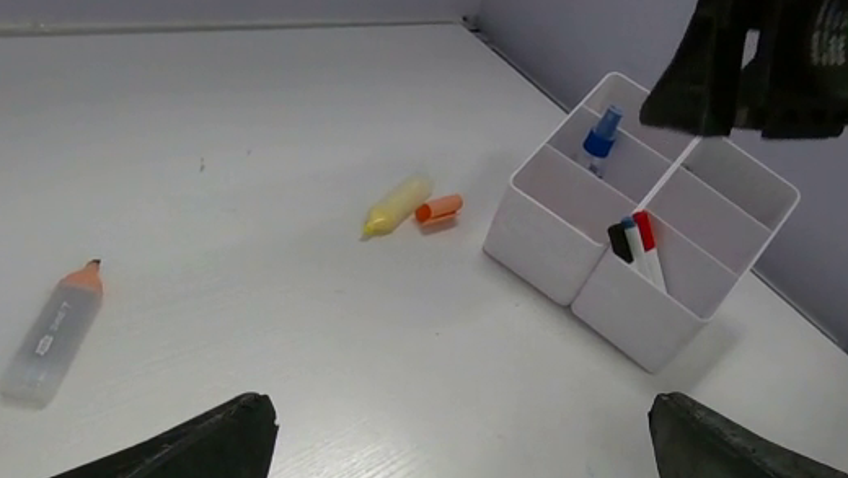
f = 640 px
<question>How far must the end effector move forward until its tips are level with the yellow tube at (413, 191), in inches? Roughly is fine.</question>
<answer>14 in</answer>
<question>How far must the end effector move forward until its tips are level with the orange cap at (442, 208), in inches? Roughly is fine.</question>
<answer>13 in</answer>
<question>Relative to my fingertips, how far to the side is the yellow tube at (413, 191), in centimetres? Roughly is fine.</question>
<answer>5 cm to the left</answer>
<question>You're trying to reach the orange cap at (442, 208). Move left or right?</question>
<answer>Left</answer>
